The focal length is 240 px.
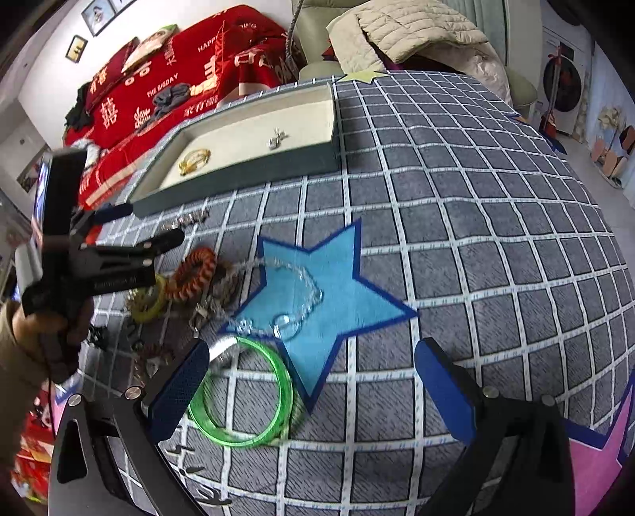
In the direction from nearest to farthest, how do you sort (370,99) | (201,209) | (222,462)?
(222,462) → (201,209) → (370,99)

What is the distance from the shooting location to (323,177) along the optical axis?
224 millimetres

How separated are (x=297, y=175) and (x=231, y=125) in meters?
0.239

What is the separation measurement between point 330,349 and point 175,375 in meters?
0.094

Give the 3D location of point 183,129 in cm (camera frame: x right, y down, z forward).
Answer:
(-24.3, -27.1, 36.3)

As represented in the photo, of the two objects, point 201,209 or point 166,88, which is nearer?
point 201,209

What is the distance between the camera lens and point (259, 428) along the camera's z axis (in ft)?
0.419

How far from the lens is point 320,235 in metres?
0.189

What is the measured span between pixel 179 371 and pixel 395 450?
118mm

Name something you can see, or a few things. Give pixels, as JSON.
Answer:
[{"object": "green plastic bangle", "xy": [241, 391]}]

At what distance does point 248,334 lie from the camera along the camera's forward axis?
0.532 ft

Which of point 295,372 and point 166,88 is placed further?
point 166,88

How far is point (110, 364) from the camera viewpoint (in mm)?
179

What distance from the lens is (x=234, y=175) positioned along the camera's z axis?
0.229 metres

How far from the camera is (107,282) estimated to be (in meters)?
0.128

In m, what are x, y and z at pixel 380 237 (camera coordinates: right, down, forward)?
(0.052, -0.025, 0.175)

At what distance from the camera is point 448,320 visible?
0.133 meters

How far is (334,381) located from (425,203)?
15.3cm
